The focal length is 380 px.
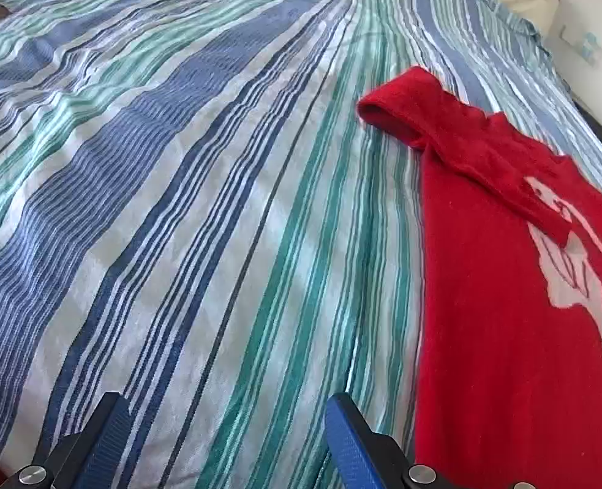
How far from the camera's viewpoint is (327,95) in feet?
1.062

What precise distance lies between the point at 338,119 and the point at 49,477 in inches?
11.76

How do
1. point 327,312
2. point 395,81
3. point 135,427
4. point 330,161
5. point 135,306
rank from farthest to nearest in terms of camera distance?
point 395,81 → point 330,161 → point 327,312 → point 135,306 → point 135,427

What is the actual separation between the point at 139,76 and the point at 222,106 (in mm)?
83

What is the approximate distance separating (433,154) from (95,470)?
31.2cm

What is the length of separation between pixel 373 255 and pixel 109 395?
156mm

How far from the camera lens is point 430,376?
169mm

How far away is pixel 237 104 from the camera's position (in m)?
0.270

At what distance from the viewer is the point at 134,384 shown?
0.129 meters

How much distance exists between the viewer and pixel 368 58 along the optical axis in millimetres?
432

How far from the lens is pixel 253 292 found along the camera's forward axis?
0.564ft

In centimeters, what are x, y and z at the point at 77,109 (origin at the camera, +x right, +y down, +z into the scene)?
(-15.2, -10.4, 22.4)

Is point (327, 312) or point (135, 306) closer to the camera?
point (135, 306)

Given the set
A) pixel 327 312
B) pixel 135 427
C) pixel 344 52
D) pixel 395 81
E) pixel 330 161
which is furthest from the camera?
pixel 344 52

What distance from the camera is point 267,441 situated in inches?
5.20

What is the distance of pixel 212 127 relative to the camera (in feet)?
0.796

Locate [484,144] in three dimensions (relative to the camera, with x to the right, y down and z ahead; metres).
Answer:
(0.189, -0.105, 0.342)

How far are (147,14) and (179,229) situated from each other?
36.0cm

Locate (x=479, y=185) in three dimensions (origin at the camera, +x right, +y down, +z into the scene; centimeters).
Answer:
(15.5, -5.4, 29.8)

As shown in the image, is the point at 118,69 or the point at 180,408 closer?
the point at 180,408

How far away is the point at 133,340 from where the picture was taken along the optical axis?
140 millimetres

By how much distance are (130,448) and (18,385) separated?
5.4 centimetres

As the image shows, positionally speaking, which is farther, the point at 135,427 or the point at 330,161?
the point at 330,161
